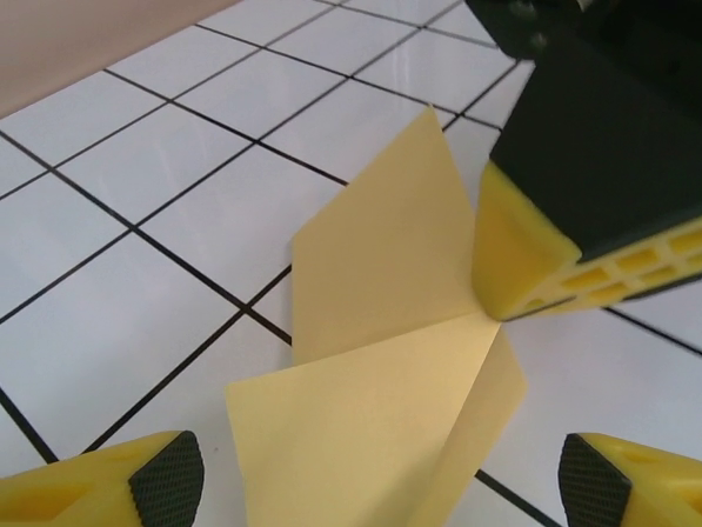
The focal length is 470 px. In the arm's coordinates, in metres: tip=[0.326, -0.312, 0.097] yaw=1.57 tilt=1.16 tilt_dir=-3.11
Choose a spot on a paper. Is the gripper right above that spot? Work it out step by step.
Paper: pixel (365, 440)
Where the gripper would land: (389, 506)
Error right in the image ~ -0.007 m
Error up in the image ~ 0.016 m
Image right, in the arm's axes = (cos(yaw), sin(yaw)) = (cos(1.57), sin(1.57)) = (0.001, 1.000)
Image up, in the arm's axes = (-sin(yaw), cos(yaw)) = (-1.000, 0.001)
Move = error right * image right + error up * image up = -0.007 * (0.001, 1.000) + 0.016 * (-1.000, 0.001) = (-0.016, -0.007) m
Target = tip + move = (0.326, -0.312) + (-0.016, -0.007) = (0.310, -0.319) m
Length of the move = sqrt((-0.016)**2 + (-0.007)**2) = 0.017 m
Lined up (within 0.02 m)? 0.017 < 0.02, so yes
